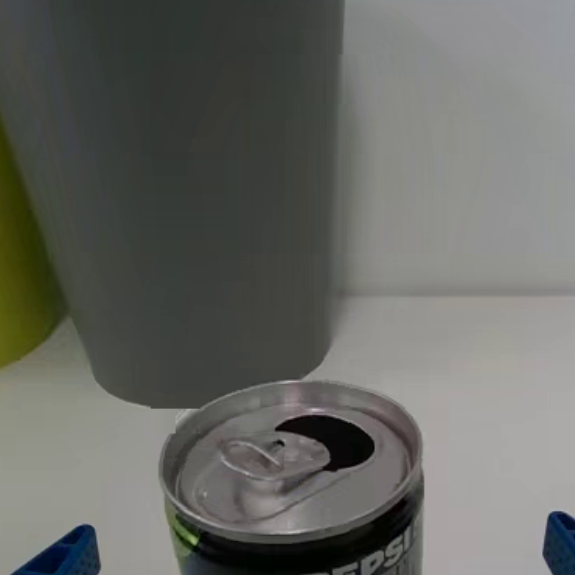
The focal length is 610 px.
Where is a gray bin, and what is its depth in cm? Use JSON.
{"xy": [173, 126], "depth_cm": 27.0}
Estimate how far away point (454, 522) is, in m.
0.249
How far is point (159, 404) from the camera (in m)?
0.348
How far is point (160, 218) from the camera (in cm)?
29.1
